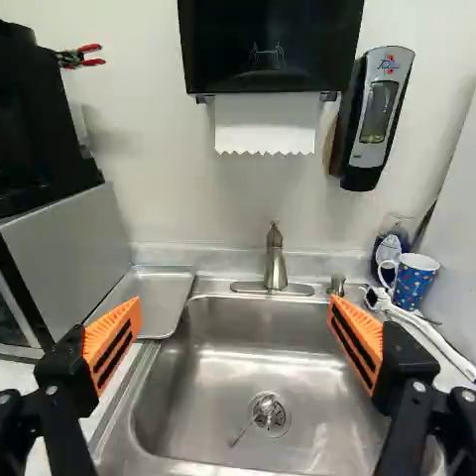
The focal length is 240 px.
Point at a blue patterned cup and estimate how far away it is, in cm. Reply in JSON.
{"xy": [416, 270], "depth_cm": 58.3}
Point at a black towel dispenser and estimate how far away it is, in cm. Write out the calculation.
Location: (242, 45)
Opposite edges: (182, 49), (355, 49)
Apparent size = 355 - 182 = 173 px
Physical size ~ 28.6 cm
Distance from the camera = focal length * physical size / apparent size = 240 * 28.6 / 173 = 39.7 cm
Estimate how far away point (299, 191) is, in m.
0.707
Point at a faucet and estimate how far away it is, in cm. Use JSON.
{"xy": [276, 277], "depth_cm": 68.2}
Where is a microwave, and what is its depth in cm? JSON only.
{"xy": [4, 285], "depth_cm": 41.0}
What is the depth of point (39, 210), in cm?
45.9
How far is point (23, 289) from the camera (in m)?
0.438
